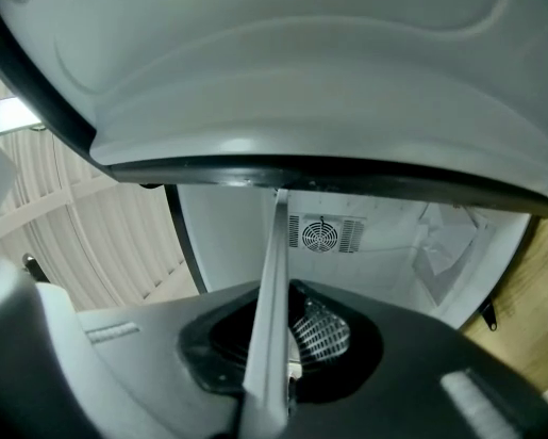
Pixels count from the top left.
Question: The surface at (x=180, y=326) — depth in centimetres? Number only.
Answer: 5.4

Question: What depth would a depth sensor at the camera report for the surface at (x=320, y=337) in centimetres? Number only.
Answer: 7.8

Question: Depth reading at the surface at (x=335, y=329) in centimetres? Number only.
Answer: 6.6

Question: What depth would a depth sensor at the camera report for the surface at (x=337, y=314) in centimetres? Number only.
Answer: 6.6

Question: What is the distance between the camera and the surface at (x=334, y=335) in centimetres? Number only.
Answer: 6.6

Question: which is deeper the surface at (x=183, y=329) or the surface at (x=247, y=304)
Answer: surface at (x=247, y=304)

